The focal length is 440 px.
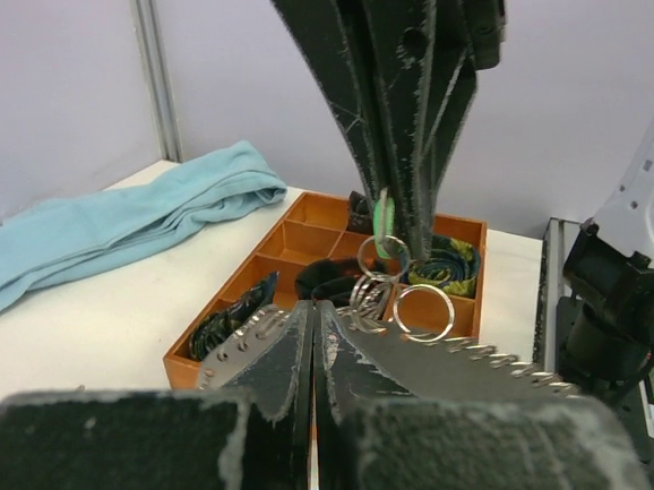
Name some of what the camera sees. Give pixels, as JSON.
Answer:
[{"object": "coil among small split rings", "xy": [423, 310]}]

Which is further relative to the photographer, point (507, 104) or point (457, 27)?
point (507, 104)

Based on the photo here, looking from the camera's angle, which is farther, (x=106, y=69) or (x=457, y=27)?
(x=106, y=69)

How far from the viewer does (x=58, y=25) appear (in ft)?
2.143

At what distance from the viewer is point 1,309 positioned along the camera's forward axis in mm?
487

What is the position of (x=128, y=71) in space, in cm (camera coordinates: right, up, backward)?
(-35.5, 31.0, -78.5)

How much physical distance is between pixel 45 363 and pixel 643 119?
76.3cm

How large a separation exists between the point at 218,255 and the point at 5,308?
0.822 feet

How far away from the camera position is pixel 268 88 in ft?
2.520

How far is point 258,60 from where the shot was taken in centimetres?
75.0

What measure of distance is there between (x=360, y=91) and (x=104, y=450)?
12.9cm

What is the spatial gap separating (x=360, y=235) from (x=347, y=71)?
415mm

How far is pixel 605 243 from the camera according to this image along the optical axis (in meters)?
0.355

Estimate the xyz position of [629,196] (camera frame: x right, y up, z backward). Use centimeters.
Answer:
(22.8, 3.7, -33.3)

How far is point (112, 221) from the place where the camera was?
59.0cm

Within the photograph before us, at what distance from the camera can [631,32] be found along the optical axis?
538 mm

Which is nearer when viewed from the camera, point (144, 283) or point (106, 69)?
point (144, 283)

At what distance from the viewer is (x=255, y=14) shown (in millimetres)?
712
